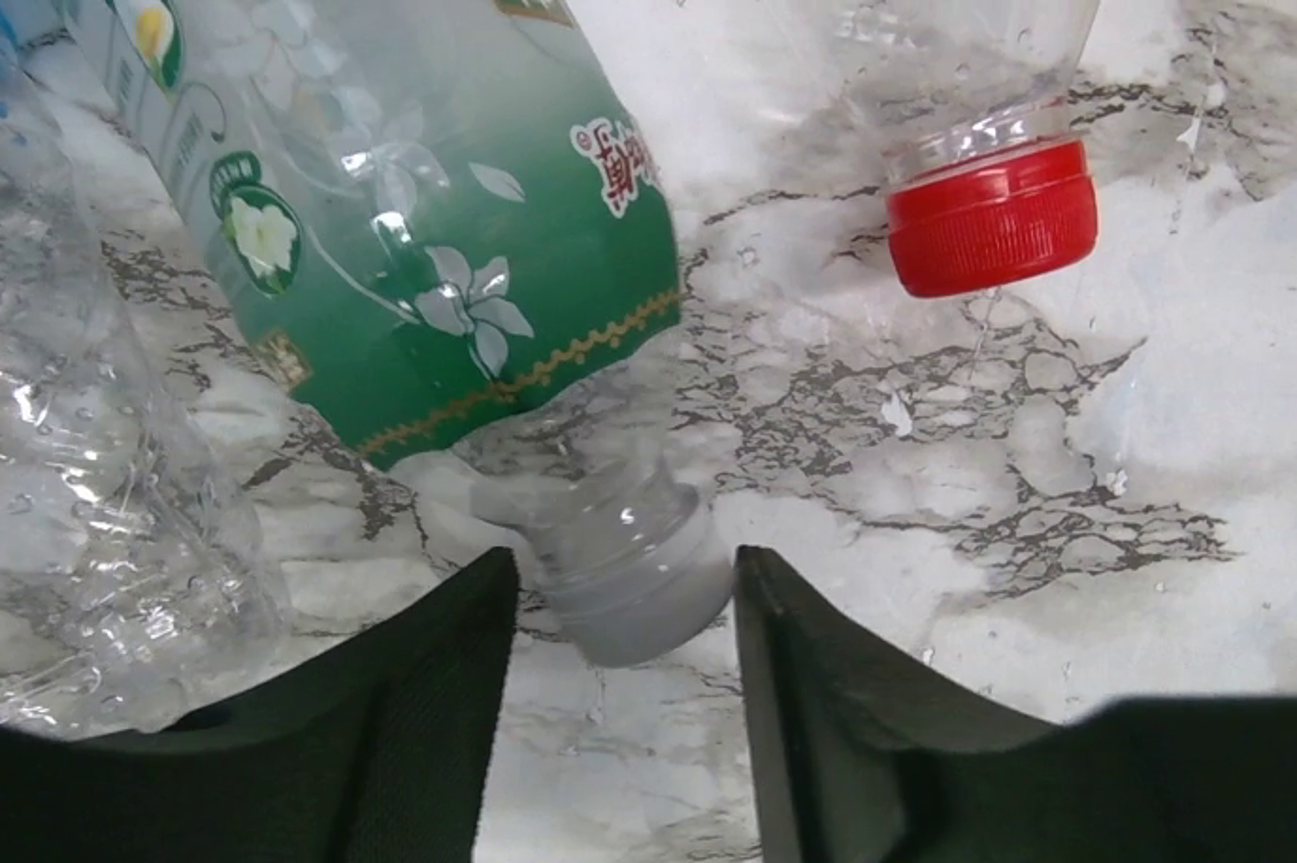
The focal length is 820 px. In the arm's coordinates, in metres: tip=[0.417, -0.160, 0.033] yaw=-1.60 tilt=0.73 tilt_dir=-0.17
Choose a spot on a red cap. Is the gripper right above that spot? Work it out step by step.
Red cap: at (992, 225)
Where the gripper would land: (623, 564)
Error right in the picture ≈ 0.054 m
Error up in the picture ≈ 0.059 m
Picture right, in the arm's axes = (cos(yaw), sin(yaw)) = (cos(-1.60), sin(-1.60)) = (-0.029, -1.000)
Picture up, in the arm's axes = (-sin(yaw), cos(yaw)) = (1.000, -0.029)
Move = error right × picture right + error up × picture up = 0.054 × (-0.029, -1.000) + 0.059 × (1.000, -0.029) = (0.057, -0.056) m
Target = tip + move = (0.417, -0.160) + (0.057, -0.056) = (0.474, -0.216) m
Distance to move = √(0.057² + (-0.056)²) = 0.080 m
Lined up (within 0.02 m)? 0.080 ≥ 0.02, so no
